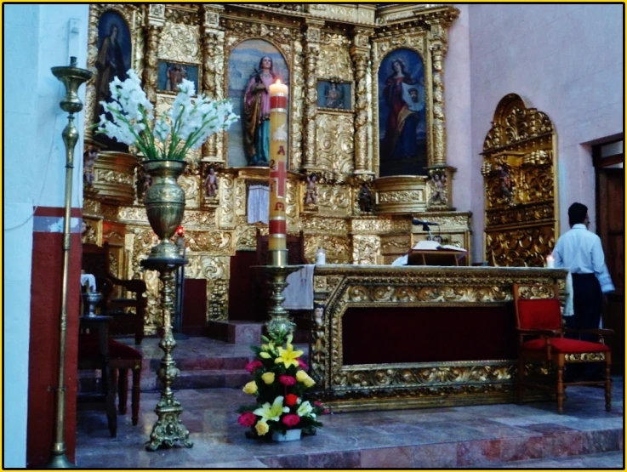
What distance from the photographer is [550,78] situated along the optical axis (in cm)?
812

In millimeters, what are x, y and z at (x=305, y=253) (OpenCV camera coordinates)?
(-115, 268, 10125)

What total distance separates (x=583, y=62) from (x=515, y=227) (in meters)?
2.23

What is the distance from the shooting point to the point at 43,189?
10.5 feet

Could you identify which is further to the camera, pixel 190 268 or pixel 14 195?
pixel 190 268

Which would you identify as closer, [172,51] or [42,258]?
[42,258]

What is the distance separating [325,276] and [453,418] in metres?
1.29

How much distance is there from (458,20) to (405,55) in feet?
3.14

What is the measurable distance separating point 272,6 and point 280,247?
7.63 metres

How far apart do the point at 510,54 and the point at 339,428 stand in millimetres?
6488

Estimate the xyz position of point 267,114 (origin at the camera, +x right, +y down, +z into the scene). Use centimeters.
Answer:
(-68, -179, 994)

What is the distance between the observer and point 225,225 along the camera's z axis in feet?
32.3

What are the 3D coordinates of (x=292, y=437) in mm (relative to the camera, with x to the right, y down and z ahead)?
(-120, 1138, 3812)

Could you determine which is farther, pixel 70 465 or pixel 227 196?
pixel 227 196

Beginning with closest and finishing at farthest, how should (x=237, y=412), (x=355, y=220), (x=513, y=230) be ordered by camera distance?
(x=237, y=412)
(x=513, y=230)
(x=355, y=220)

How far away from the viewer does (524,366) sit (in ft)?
17.3

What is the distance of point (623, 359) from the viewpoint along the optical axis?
6.53 metres

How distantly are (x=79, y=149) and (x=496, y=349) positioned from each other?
11.4 feet

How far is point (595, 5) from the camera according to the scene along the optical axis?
7.30 metres

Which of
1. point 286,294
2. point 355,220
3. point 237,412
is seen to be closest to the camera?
point 237,412

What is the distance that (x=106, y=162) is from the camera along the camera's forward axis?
8758mm

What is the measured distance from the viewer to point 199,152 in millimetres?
9930

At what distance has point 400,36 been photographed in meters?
10.7
